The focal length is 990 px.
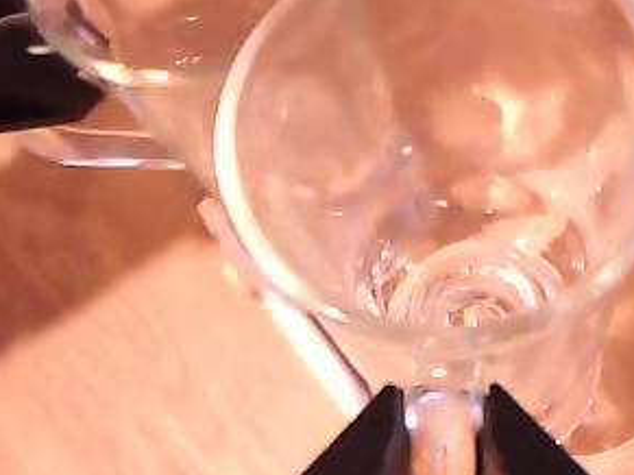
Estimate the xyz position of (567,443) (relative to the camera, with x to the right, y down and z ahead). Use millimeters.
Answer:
(67, 55, 262)

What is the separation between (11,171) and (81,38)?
0.154 meters

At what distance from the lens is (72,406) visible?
1.036ft

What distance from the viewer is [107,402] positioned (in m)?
0.312

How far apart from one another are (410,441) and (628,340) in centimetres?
16.2

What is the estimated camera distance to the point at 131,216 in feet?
1.057

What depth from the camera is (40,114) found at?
206 millimetres

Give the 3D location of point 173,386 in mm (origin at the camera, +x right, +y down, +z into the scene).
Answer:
(-43, 45, 305)

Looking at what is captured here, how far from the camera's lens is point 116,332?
0.316 m

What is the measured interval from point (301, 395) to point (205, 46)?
4.39 inches

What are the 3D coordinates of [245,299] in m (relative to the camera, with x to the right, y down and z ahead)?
(-0.021, 0.019, 0.303)

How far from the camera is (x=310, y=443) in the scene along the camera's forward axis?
28.7cm

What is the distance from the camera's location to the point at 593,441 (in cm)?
26.0

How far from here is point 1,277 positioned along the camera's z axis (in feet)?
1.095

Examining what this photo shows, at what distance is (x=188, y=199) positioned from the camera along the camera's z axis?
316 mm
